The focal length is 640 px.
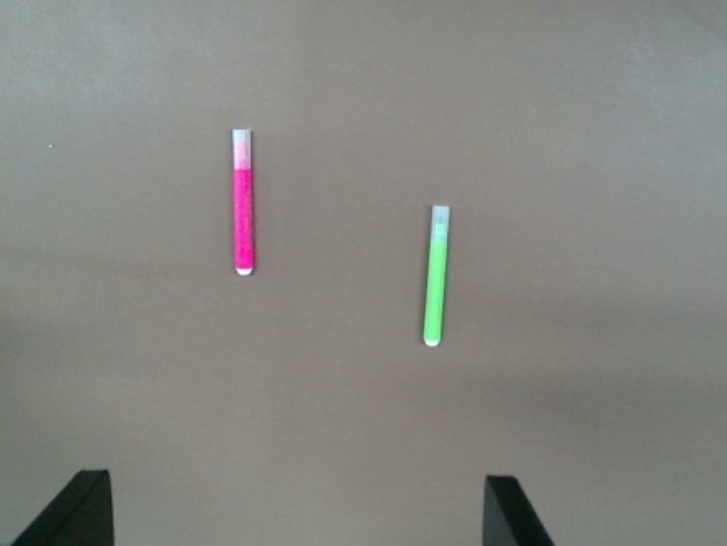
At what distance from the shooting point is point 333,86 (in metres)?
0.57

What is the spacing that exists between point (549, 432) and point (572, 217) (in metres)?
0.21

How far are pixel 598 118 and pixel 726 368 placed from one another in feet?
0.91

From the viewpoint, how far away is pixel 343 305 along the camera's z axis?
23.82 inches

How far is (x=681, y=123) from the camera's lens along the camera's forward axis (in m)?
0.58

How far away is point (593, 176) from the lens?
58.7cm

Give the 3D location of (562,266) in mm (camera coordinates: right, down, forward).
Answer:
(187, -6, 602)

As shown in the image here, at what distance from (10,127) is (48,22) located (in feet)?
0.33

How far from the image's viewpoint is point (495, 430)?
2.075 feet

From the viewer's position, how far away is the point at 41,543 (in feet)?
0.38

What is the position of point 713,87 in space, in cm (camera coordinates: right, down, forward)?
(31.6, -16.7, 57.3)

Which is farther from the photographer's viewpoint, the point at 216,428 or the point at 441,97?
the point at 216,428

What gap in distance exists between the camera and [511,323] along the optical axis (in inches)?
24.10

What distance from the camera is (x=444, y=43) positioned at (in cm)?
56.1

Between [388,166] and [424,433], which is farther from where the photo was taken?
[424,433]

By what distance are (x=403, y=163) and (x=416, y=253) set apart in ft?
0.28

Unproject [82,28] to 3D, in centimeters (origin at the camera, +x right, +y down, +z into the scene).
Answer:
(-25.1, -21.8, 55.1)

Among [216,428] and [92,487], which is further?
[216,428]

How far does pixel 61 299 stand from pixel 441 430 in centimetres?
39.0

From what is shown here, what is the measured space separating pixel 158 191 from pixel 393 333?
0.849 feet

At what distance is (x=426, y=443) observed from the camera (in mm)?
634
